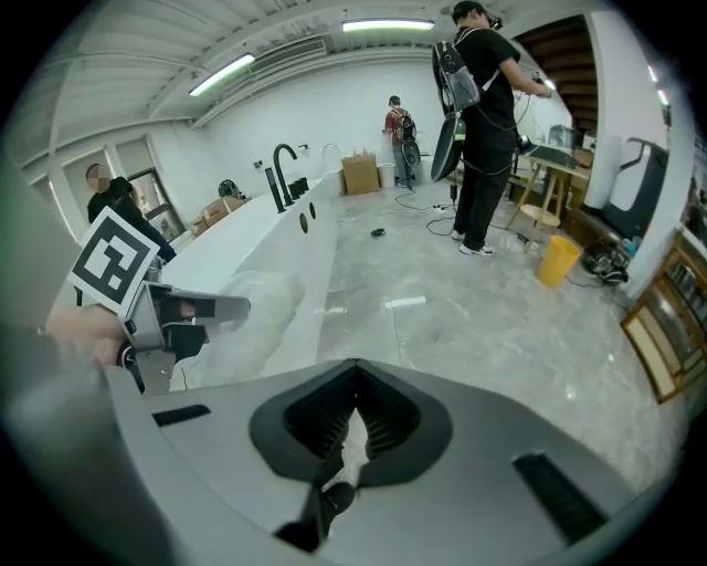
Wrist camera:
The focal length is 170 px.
Seen from the camera, the surface at x=397, y=233 lies at a depth of 1.45 m.
Comparing how far the surface at x=319, y=260 and the surface at x=397, y=177 are from the camera, the nearer is the surface at x=319, y=260.
The range from the camera to the surface at x=241, y=301 is 0.18 m.
Looking through the camera, the surface at x=309, y=140 is about 2.65 m away.
distance from the surface at x=397, y=233 to the surface at x=309, y=140 is roughly 2.90 m
